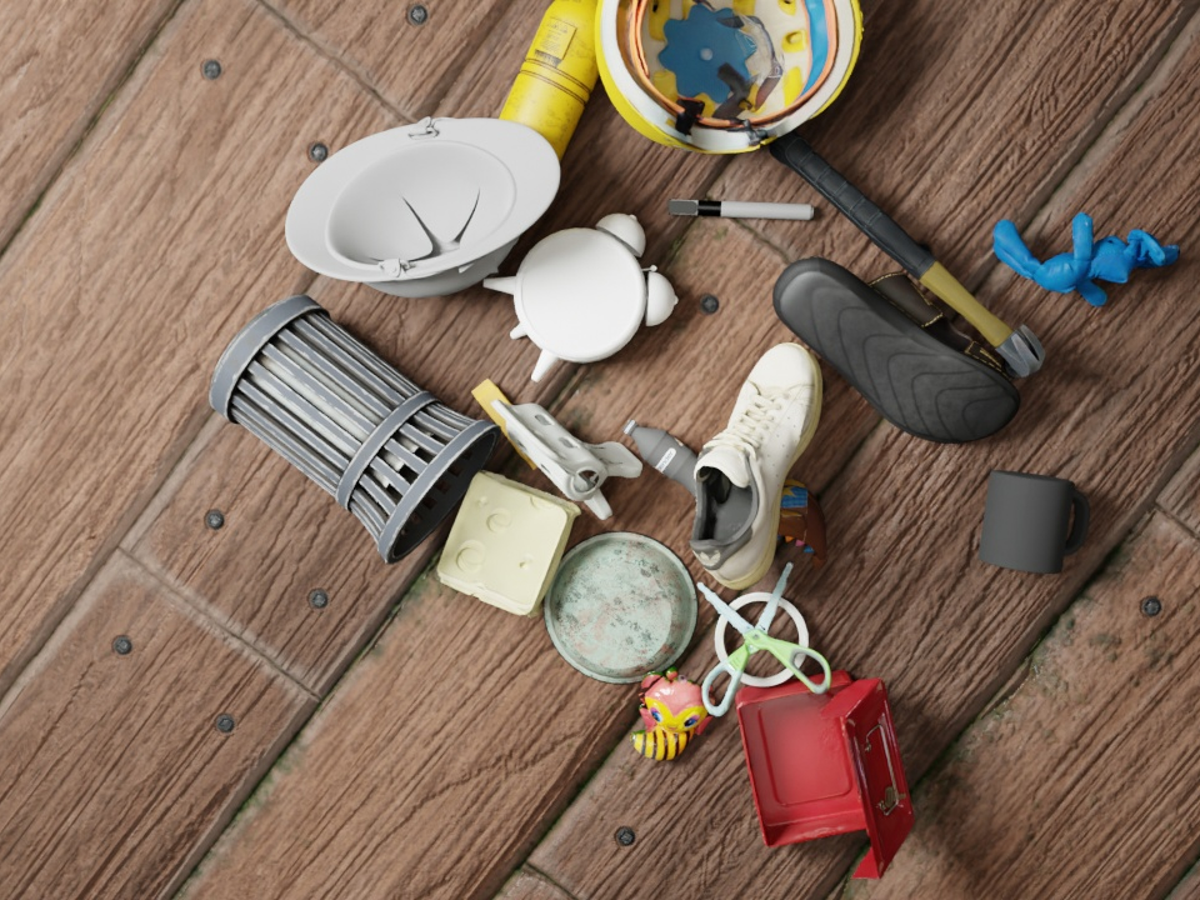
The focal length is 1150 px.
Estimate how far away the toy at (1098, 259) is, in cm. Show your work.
Edges: (1002, 220), (1159, 266)
Physical size across the view: about 15.3 cm
Apparent size = sqrt((1159 - 1002)^2 + (266 - 220)^2) = 164 px
Distance = focal length * physical size / apparent size = 1150 * 15.3 / 164 = 107.3 cm
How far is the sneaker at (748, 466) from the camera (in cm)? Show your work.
Edges: (792, 342), (715, 580)
Physical size across the view: about 23.4 cm
Apparent size = sqrt((792 - 715)^2 + (580 - 342)^2) = 250 px
Distance = focal length * physical size / apparent size = 1150 * 23.4 / 250 = 107.6 cm
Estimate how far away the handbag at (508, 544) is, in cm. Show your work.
Edges: (530, 486), (482, 602)
Physical size across the view: about 12.3 cm
Apparent size = sqrt((530 - 482)^2 + (602 - 486)^2) = 126 px
Distance = focal length * physical size / apparent size = 1150 * 12.3 / 126 = 112.3 cm
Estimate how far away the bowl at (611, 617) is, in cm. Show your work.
Edges: (544, 607), (697, 607)
Physical size across the view: about 15.3 cm
Apparent size = 697 - 544 = 153 px
Distance = focal length * physical size / apparent size = 1150 * 15.3 / 153 = 115.0 cm
